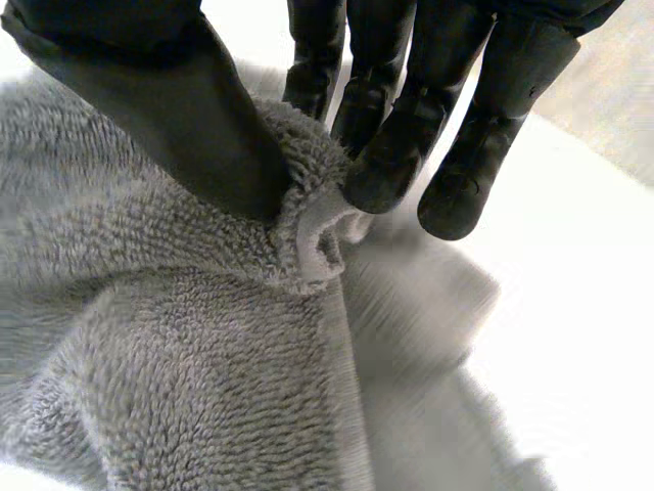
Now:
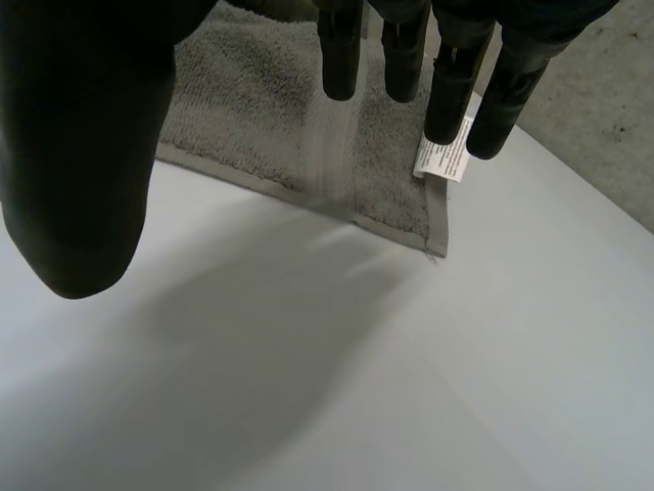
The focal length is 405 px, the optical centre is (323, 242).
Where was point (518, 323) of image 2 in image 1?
out of view
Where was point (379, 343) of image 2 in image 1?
out of view
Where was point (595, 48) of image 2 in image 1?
out of view
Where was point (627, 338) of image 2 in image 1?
out of view
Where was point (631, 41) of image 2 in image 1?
out of view
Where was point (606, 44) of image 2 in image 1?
out of view
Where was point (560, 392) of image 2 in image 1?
out of view
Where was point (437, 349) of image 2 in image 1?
out of view
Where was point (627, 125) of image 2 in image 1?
out of view
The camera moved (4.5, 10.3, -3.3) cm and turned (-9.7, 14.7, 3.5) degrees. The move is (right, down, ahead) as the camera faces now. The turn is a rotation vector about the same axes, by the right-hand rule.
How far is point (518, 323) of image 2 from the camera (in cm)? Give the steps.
Same point in image 1: out of view, so can't triangulate
Estimated depth: about 25.7 cm
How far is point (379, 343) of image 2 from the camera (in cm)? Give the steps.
Same point in image 1: out of view, so can't triangulate
Estimated depth: about 19.6 cm
